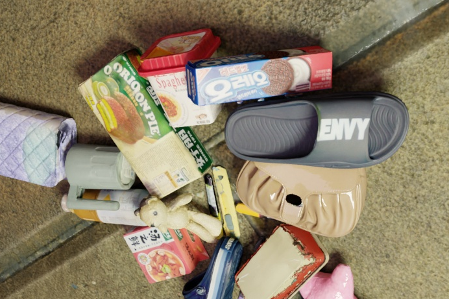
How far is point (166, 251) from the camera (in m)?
1.108
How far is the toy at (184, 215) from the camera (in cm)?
104.2
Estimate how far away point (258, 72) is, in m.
0.830
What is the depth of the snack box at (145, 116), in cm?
102.0
